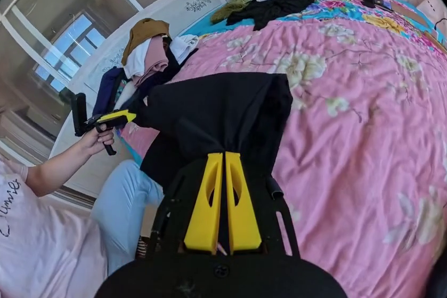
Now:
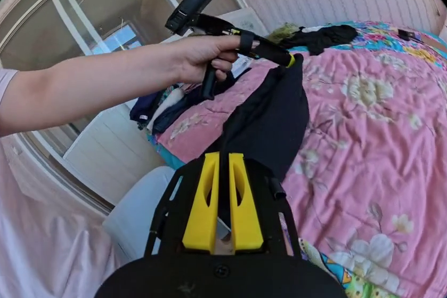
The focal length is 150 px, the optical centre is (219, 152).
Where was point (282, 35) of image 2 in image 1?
[234, 6]
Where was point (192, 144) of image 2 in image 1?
[144, 139]
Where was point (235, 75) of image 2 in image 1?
[180, 61]
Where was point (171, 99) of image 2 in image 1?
[125, 94]
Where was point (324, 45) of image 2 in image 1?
[271, 17]
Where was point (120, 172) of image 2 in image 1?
[99, 168]
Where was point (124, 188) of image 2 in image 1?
[105, 181]
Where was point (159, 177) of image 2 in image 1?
[124, 170]
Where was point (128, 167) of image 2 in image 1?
[104, 160]
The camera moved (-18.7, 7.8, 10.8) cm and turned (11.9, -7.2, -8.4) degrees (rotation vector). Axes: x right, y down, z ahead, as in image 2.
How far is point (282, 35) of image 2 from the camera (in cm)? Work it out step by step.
In image 1: (234, 6)
Lens distortion: too large to triangulate
Depth ≈ 135.7 cm
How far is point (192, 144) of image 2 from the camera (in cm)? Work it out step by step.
In image 1: (144, 139)
Lens distortion: too large to triangulate
Depth ≈ 73.1 cm
